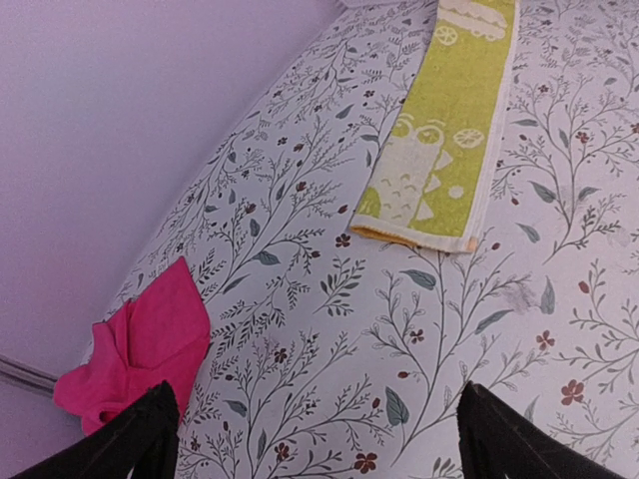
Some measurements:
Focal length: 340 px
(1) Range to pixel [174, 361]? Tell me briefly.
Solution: 0.349 metres from the camera.
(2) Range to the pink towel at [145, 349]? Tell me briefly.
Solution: 0.387 metres from the camera.
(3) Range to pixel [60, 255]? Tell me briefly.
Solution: 0.422 metres from the camera.
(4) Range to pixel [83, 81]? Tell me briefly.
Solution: 0.376 metres from the camera.
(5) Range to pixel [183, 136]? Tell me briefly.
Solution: 0.527 metres from the camera.
